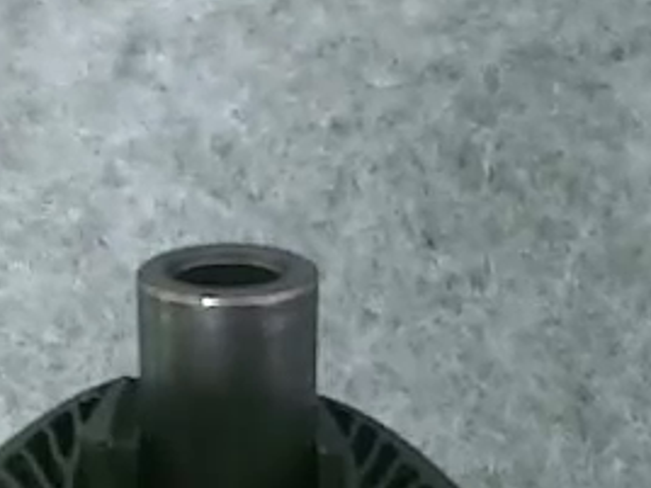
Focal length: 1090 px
Kindly provide the distance between point x=23, y=287 and point x=501, y=129. Use cm. Format: JSON
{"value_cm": 11.3}
Compute the depth of point x=261, y=258 in camera coordinates. Use cm. Format: JSON
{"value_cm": 13.1}
Check whether the distance from the camera to point x=501, y=129 is below 10cm. Format: JSON
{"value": false}
How much distance lies between point x=261, y=258 and point x=593, y=396, point to point (cm)? Format: JSON
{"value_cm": 11.7}
